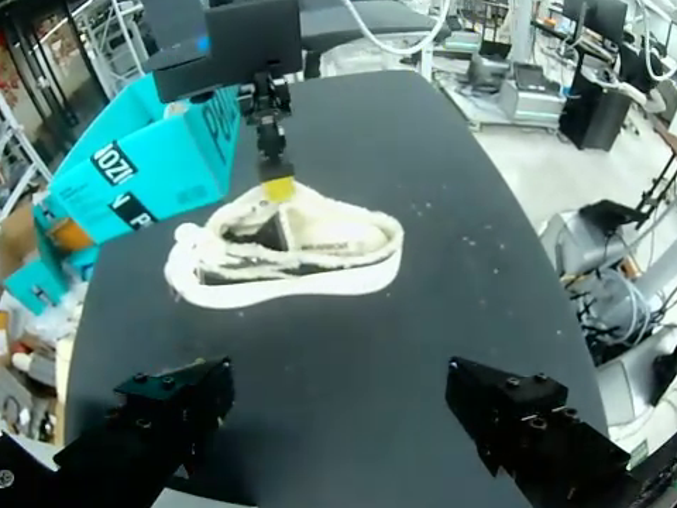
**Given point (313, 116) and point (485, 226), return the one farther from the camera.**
point (313, 116)

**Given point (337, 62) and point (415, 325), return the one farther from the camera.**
point (337, 62)

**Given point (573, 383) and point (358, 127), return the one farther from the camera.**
point (358, 127)

